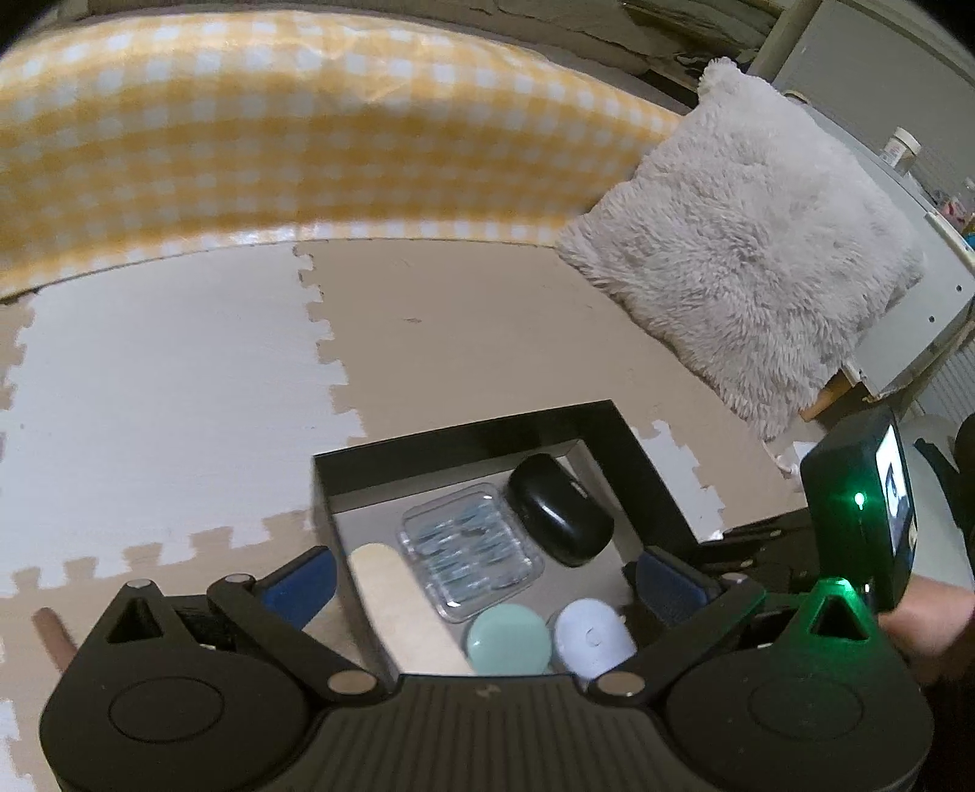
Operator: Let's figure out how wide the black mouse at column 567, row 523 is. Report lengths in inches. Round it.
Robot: 2 inches
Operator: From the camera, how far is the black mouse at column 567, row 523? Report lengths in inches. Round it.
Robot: 11 inches
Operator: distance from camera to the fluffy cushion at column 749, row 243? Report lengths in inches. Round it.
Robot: 15 inches
